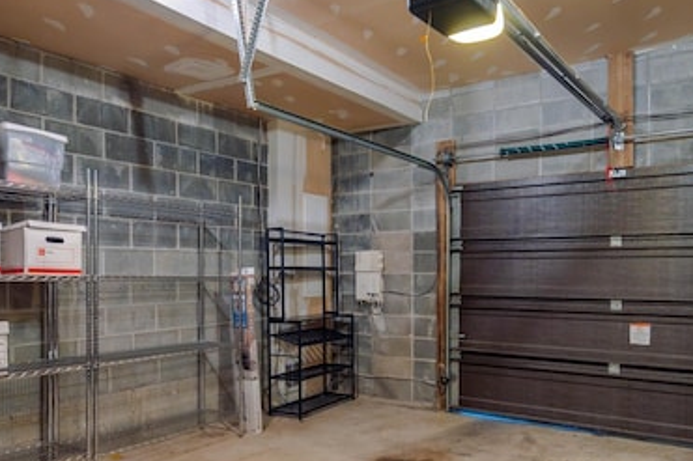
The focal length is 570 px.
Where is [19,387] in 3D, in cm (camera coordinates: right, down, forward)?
(-193, 94, 336)

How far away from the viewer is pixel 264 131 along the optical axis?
522 cm

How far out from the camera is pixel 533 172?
181 inches

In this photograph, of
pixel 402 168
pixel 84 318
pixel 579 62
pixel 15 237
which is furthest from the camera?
pixel 402 168

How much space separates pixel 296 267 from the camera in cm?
506

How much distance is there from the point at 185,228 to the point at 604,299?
3.21 metres

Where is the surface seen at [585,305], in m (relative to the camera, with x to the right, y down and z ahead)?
(1.82, 0.58, 4.29)

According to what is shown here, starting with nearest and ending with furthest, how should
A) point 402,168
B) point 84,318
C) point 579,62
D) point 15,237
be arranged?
point 15,237
point 84,318
point 579,62
point 402,168

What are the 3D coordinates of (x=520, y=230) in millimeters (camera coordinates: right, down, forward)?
(1405, 12, 4612)

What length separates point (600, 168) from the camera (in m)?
4.33

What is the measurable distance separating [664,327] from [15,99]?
4482 mm

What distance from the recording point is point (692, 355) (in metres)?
3.88

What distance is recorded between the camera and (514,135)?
185 inches

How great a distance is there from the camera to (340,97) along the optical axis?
455 cm

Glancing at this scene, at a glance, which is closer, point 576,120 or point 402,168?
point 576,120

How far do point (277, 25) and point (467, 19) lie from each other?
1829mm

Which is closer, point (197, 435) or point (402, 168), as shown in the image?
point (197, 435)

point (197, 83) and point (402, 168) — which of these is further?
point (402, 168)

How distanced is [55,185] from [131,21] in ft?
3.22

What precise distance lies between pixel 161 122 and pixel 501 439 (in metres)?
3.39

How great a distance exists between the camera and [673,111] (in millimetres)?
4073

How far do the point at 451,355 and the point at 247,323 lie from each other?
180 cm

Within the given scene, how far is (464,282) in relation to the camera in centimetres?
485
